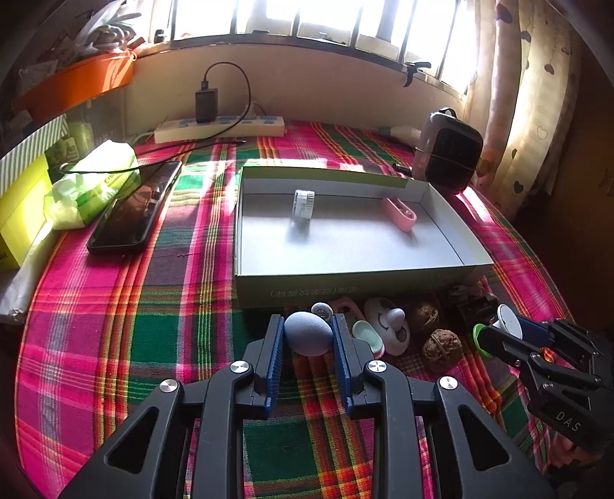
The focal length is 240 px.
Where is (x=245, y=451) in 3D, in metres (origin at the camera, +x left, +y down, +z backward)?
(0.034, 0.105, -0.096)

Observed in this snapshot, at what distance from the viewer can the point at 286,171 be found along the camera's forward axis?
0.778ft

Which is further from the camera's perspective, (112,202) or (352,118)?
(352,118)

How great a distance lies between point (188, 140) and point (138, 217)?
24.4 centimetres

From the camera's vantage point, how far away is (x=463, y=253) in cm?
22.7

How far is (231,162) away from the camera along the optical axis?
30.1 cm

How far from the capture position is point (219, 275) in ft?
0.570

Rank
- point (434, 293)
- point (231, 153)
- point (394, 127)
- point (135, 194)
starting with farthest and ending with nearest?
point (394, 127) → point (231, 153) → point (135, 194) → point (434, 293)

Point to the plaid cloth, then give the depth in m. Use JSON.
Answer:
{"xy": [115, 307], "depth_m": 0.136}

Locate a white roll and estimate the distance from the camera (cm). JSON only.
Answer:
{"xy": [304, 204], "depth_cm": 21.5}

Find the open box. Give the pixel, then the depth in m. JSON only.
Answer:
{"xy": [345, 286], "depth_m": 0.155}

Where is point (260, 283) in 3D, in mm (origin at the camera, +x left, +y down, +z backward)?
(28, 13, -138)

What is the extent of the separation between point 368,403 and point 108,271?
8.54 inches

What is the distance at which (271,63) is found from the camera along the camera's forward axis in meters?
0.379

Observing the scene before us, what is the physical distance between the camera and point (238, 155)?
0.319 m

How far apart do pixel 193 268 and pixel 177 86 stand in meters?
0.471

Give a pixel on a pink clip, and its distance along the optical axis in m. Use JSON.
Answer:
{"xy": [399, 208], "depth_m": 0.255}

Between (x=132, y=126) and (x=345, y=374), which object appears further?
(x=132, y=126)

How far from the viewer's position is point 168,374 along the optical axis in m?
0.117

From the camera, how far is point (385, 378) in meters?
0.070

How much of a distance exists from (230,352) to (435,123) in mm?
385
